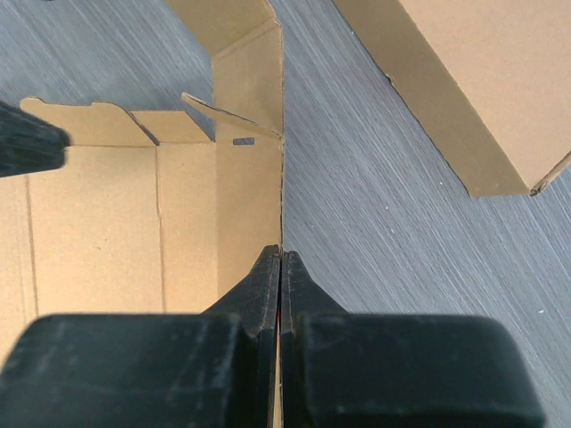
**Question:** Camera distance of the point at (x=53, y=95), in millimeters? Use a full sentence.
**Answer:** The distance between the lens and the point at (x=53, y=95) is 256 millimeters.

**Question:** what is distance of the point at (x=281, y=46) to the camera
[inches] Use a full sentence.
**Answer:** The point at (x=281, y=46) has a depth from the camera of 6.3 inches.

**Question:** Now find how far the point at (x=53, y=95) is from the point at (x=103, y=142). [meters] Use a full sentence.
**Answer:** A string stretched from the point at (x=103, y=142) to the point at (x=53, y=95) would measure 0.053 meters.

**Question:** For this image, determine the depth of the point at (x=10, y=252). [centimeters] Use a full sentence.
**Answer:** Seen from the camera, the point at (x=10, y=252) lies at a depth of 25.4 centimeters.

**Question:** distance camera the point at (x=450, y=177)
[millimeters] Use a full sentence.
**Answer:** The camera is separated from the point at (x=450, y=177) by 321 millimeters.

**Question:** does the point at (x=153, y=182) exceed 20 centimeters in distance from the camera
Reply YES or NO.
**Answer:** YES.

